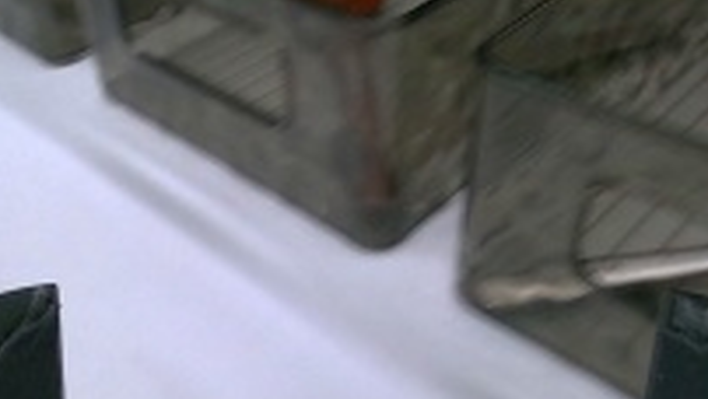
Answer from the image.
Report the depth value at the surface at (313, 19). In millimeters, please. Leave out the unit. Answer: 195
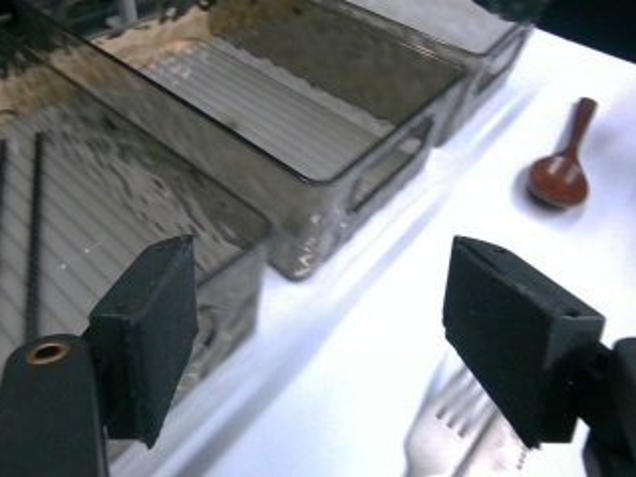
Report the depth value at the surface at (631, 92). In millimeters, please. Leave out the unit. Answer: 443
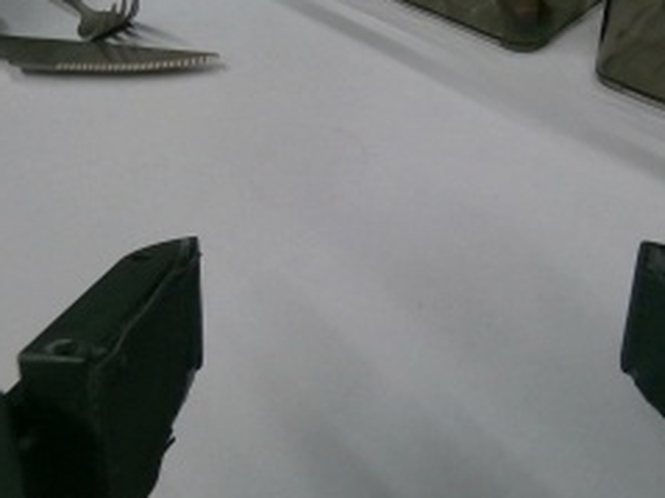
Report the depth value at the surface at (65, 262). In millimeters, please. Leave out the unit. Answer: 191
